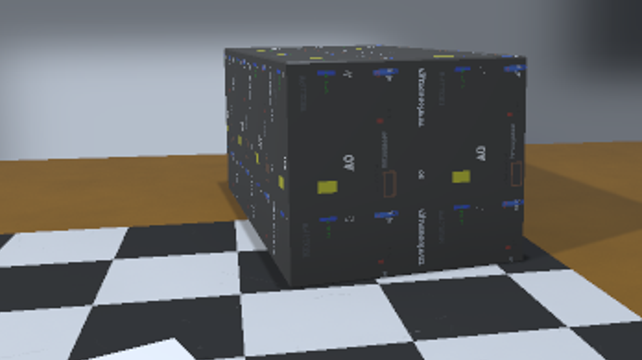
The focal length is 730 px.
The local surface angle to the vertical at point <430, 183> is 0°.
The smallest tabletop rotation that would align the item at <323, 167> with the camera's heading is 14°.
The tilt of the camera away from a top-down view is 78°.
